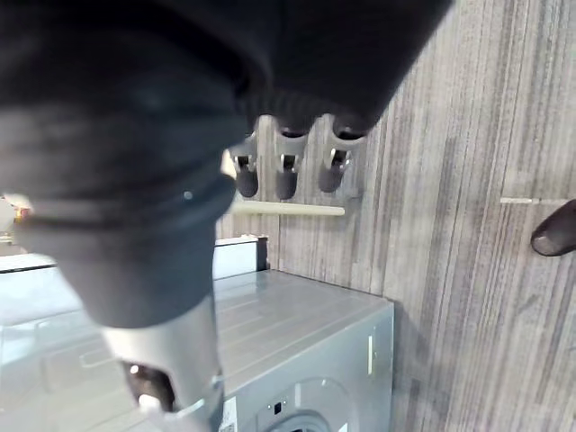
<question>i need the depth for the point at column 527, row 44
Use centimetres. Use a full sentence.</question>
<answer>The point at column 527, row 44 has a depth from the camera of 47.7 centimeters.</answer>
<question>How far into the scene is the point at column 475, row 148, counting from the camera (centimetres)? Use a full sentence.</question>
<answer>The picture puts the point at column 475, row 148 at a depth of 55.2 centimeters.</answer>
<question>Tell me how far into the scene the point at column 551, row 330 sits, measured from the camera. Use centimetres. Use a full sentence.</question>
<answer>The distance between the camera and the point at column 551, row 330 comes out to 49.5 centimeters.</answer>
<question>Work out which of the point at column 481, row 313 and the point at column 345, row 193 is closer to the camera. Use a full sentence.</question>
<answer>Depth-wise, of the point at column 481, row 313 and the point at column 345, row 193, the nearer is the point at column 481, row 313.</answer>
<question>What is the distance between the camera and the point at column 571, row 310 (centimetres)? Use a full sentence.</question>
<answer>From the lens, the point at column 571, row 310 is about 47.3 centimeters away.</answer>
